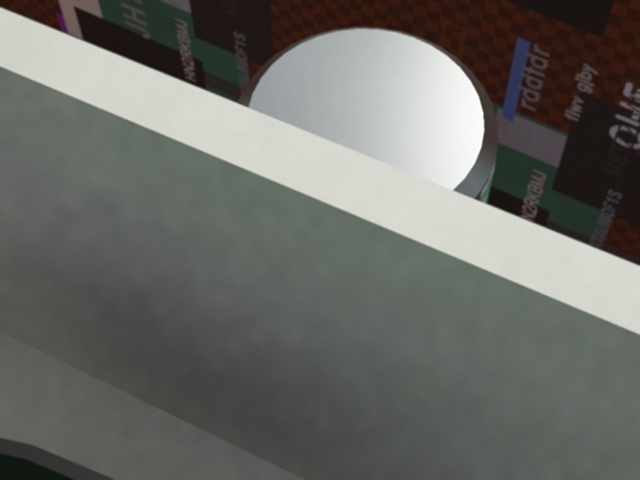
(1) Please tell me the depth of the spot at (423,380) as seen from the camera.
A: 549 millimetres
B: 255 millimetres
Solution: B
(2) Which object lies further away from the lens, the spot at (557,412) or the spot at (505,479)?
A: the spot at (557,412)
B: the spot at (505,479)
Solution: B
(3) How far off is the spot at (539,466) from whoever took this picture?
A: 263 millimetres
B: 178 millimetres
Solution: A
